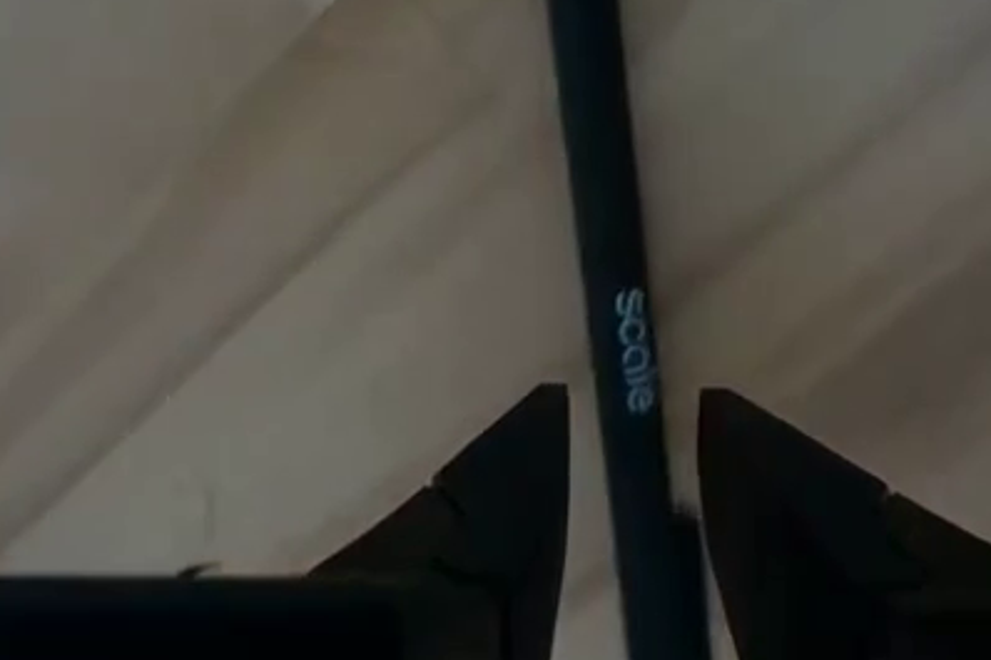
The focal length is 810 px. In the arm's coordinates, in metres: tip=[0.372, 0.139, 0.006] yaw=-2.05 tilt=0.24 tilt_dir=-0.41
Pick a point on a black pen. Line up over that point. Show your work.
Black pen: at (603, 312)
Spot straight below the gripper: (643, 416)
Error right in the image ≈ -0.006 m
Error up in the image ≈ 0.015 m
Image right, in the arm's axes = (cos(yaw), sin(yaw)) = (cos(-2.05), sin(-2.05)) = (-0.461, -0.887)
Image up, in the arm's axes = (-sin(yaw), cos(yaw)) = (0.887, -0.461)
Move = error right * image right + error up * image up = -0.006 * (-0.461, -0.887) + 0.015 * (0.887, -0.461) = (0.016, -0.002) m
New position = tip + move = (0.372, 0.139) + (0.016, -0.002) = (0.388, 0.137) m
Distance to move = sqrt(0.016^2 + (-0.002)^2) = 0.016 m
Lined up already (within 0.02 m)? 0.016 < 0.02, so yes
